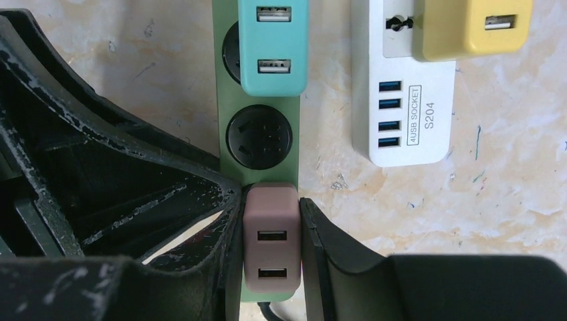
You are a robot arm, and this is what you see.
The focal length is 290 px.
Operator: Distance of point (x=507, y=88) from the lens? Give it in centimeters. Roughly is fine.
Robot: 19 cm
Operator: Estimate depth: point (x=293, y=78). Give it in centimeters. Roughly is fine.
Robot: 11 cm
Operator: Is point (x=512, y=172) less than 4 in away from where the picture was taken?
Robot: no
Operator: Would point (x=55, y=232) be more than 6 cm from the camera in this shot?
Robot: yes
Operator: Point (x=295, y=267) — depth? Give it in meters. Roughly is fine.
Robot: 0.13 m
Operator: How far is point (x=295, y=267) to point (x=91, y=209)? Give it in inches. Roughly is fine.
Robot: 3 in
